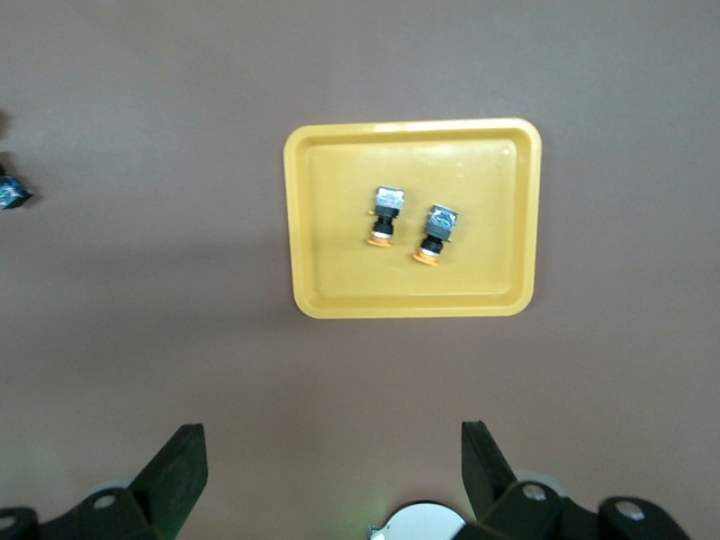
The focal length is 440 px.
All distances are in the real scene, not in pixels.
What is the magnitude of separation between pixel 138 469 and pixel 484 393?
0.597 m

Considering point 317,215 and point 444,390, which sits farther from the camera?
point 444,390

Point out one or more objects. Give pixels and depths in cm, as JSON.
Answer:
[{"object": "green button", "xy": [12, 191], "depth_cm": 60.5}, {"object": "yellow tray", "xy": [412, 299], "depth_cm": 63.5}]

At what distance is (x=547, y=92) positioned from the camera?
55.8 cm

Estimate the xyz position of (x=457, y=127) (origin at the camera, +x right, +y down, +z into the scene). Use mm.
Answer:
(123, -188, 567)

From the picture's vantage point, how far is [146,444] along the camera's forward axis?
0.729 meters

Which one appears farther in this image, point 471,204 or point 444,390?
point 444,390

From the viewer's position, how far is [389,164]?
0.599 m

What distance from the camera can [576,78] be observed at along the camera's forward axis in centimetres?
55.2

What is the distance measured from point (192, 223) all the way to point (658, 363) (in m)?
0.713

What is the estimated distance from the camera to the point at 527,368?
651 mm

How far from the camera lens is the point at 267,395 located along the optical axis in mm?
691

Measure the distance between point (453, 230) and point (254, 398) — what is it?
1.334 ft

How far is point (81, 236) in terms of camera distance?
64.8 cm

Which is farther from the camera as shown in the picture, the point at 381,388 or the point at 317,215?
the point at 381,388

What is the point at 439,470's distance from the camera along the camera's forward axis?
70.3cm

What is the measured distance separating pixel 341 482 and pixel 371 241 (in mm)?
409

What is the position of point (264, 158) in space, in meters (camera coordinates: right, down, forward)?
(-0.136, -0.158, 0.603)
